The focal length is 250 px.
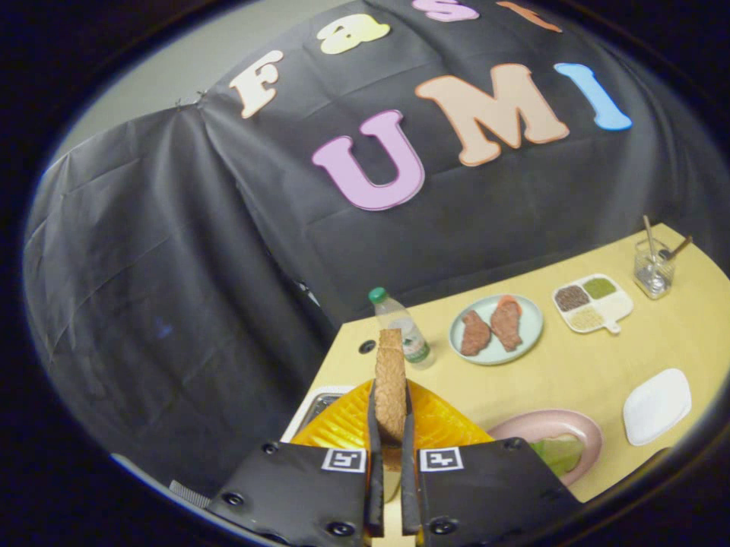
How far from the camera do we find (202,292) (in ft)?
2.17

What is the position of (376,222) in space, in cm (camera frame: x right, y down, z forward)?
(3.5, -18.6, 77.3)

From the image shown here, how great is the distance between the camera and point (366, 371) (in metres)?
0.57

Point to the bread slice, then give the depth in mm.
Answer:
(390,380), 109 mm

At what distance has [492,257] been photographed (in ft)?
2.30

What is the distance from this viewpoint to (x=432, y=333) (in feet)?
1.94

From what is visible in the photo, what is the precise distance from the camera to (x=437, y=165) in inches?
24.32

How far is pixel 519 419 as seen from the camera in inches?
9.84

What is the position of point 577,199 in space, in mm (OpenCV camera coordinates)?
(610, -265, 501)

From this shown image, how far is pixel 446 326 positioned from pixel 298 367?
571mm

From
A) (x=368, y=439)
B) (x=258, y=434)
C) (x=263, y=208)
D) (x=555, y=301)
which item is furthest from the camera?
(x=263, y=208)

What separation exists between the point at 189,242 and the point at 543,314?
3.321 feet

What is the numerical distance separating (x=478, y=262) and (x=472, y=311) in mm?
250

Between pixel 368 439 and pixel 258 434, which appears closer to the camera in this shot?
pixel 368 439

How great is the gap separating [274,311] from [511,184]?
88.3 cm

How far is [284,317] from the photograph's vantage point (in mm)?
843

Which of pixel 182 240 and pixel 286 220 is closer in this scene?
pixel 182 240

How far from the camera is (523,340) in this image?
0.40 meters
